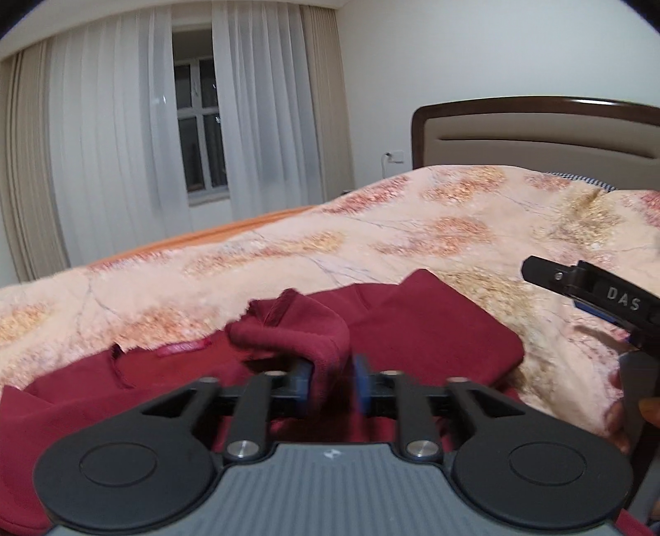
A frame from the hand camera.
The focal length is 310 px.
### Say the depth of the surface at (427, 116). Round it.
From the viewpoint of this photo, the surface at (427, 116) is 173 centimeters away.

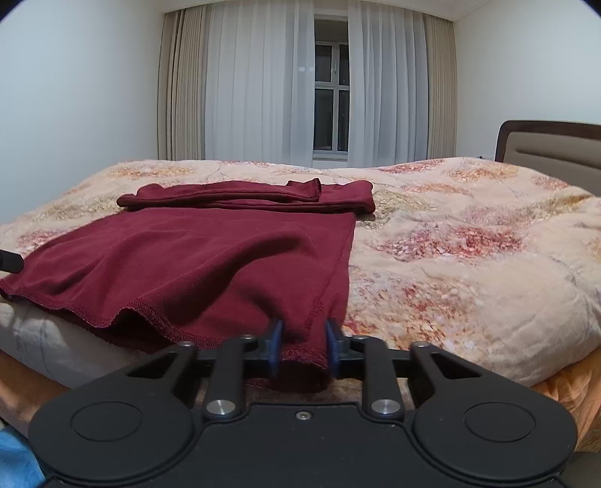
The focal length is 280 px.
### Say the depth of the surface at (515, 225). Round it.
From the viewpoint of this photo, the surface at (515, 225) is 44 centimeters away.

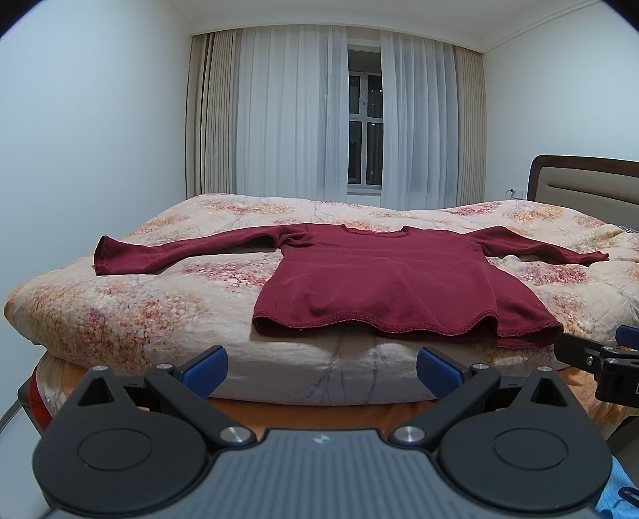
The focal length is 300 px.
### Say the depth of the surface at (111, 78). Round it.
From the viewpoint of this photo, the surface at (111, 78) is 121 centimeters away.

